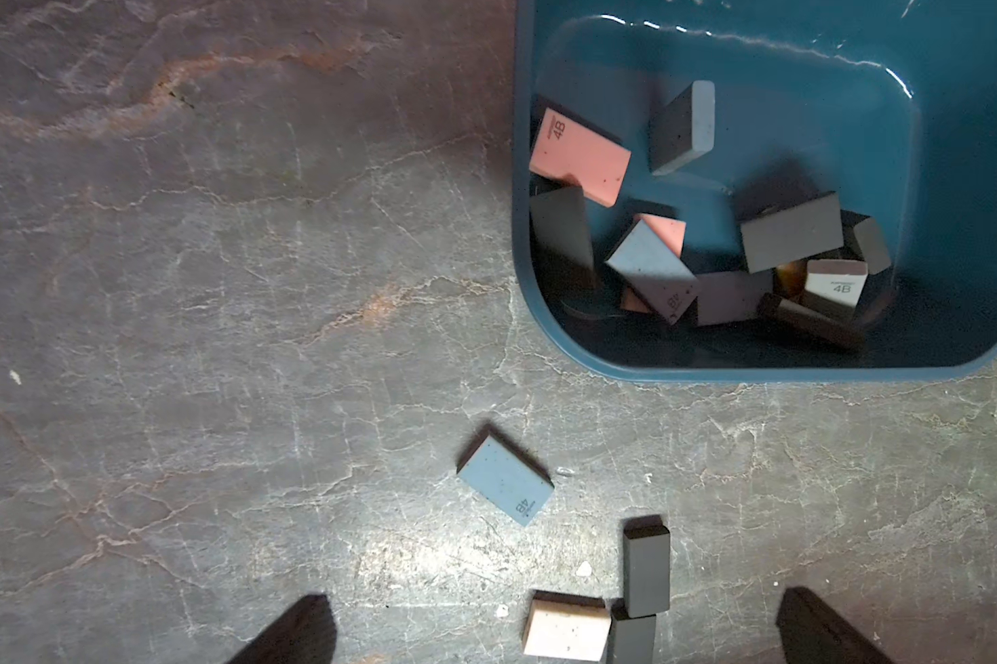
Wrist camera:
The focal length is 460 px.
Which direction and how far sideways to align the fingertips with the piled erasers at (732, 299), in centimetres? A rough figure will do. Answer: Maybe 9 cm right.
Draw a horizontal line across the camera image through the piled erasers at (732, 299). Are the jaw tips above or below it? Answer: The jaw tips appear below the piled erasers at (732, 299) in the camera image.
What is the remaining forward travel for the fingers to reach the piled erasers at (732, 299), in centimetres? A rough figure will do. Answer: Around 16 cm forward.
